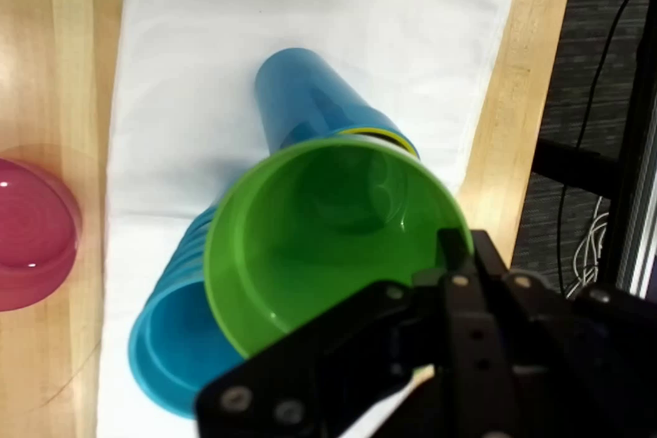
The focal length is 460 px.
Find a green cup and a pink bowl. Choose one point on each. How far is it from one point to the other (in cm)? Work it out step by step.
Green cup: at (284, 250), depth ≈ 22.9 cm
Pink bowl: at (27, 238), depth ≈ 37.6 cm
Difference across the image ≈ 24.3 cm
Depth difference = 37.6 − 22.9 = 14.7 cm
Straight-line distance = √(difference across the image² + depth difference²) = √(24.3² + 14.7²) = 28.4 cm
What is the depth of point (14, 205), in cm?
36.7
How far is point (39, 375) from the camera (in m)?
0.41
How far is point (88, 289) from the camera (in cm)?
39.9
